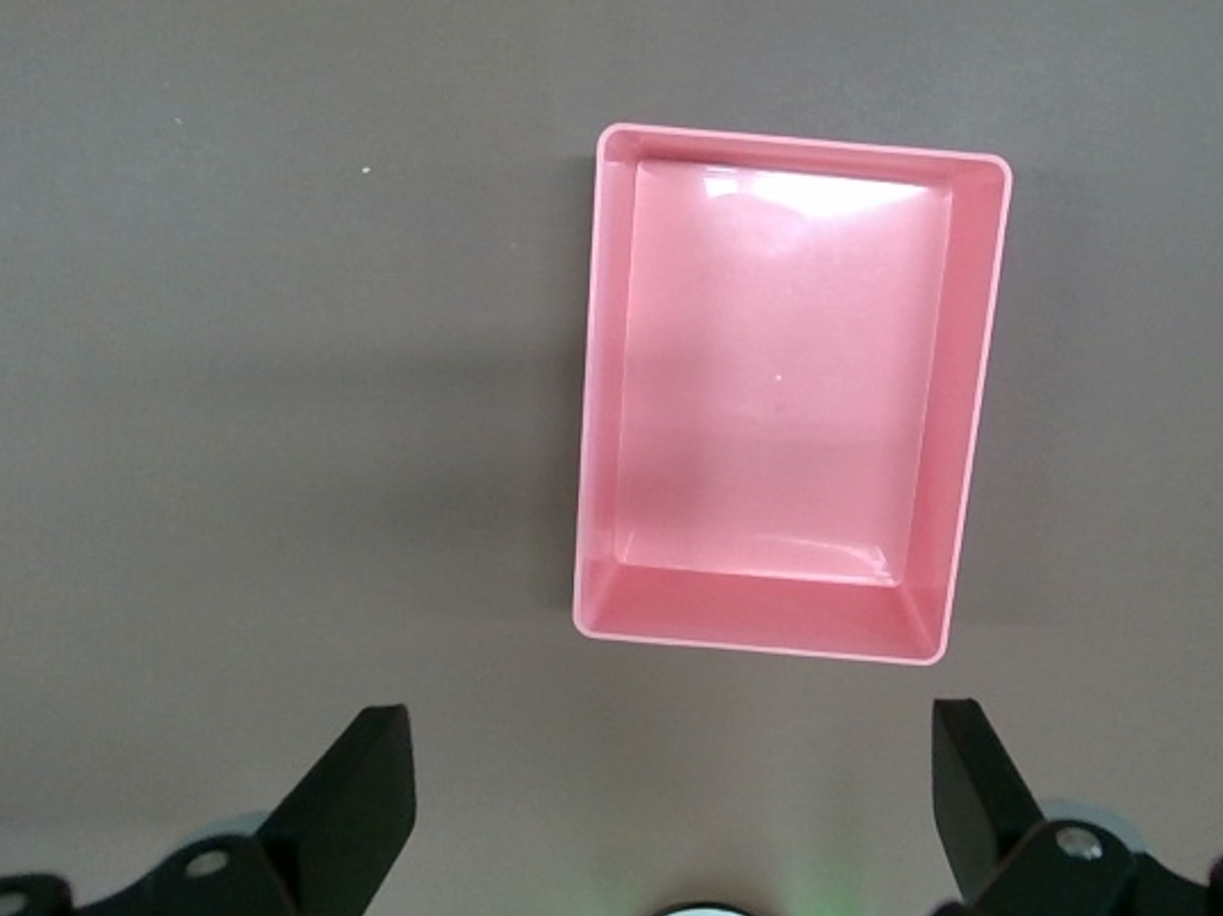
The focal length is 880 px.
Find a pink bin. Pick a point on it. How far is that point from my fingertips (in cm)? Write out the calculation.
Where the fingertips would meet: at (673, 716), depth ≈ 16.4 cm
Pink bin: at (597, 395), depth ≈ 56.4 cm
Ahead = object depth − fingertip depth = 56.4 − 16.4 = 40.0 cm
Right of the fingertips ≈ -7.5 cm
Down from the fingertips ≈ -6.0 cm
Total distance = √(ahead² + right² + down²) = √(40.0² + (-7.5)² + (-6.0)²) = 41.1 cm
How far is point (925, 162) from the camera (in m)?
0.528
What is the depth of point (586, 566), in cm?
58.2
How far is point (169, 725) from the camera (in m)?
0.703
